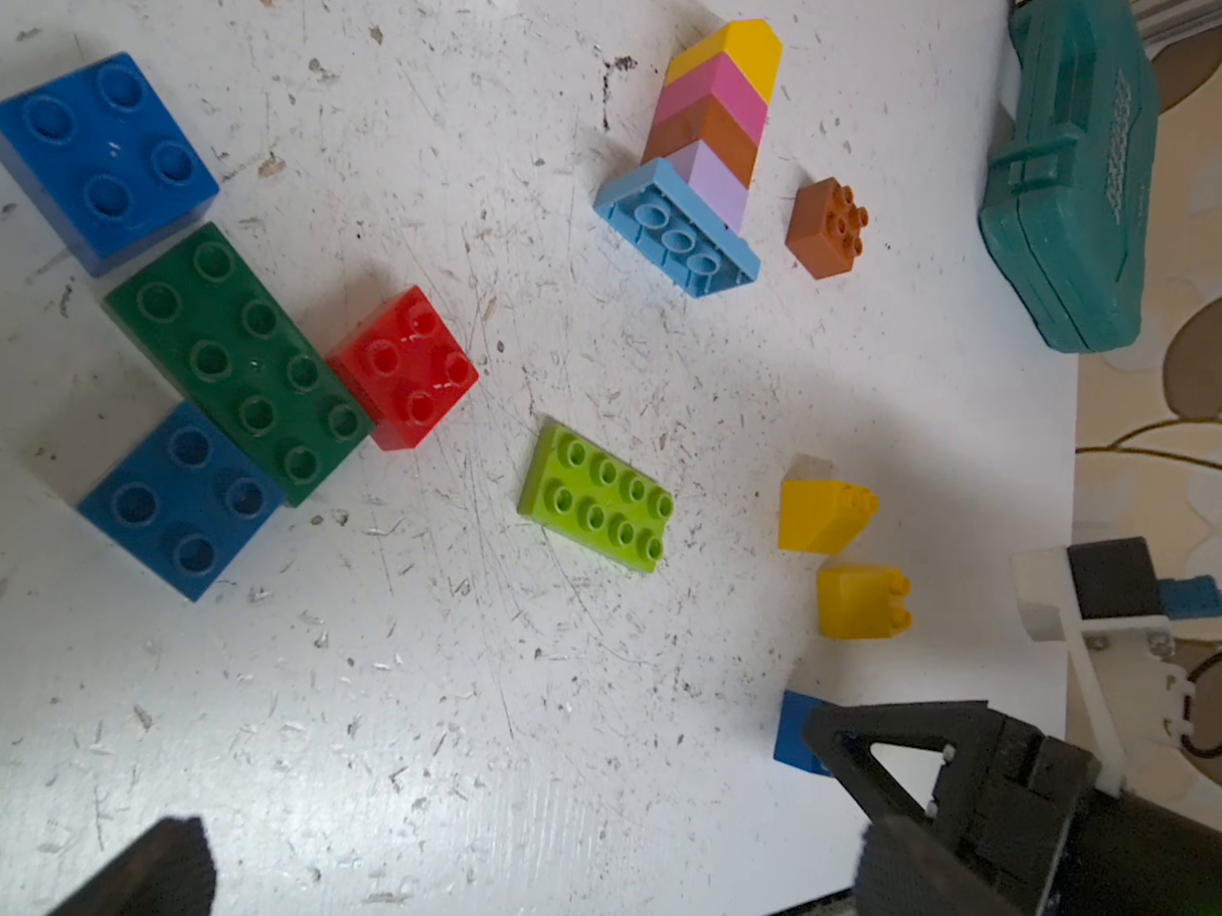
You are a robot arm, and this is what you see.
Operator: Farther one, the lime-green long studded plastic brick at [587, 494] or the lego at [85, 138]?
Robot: lime-green long studded plastic brick
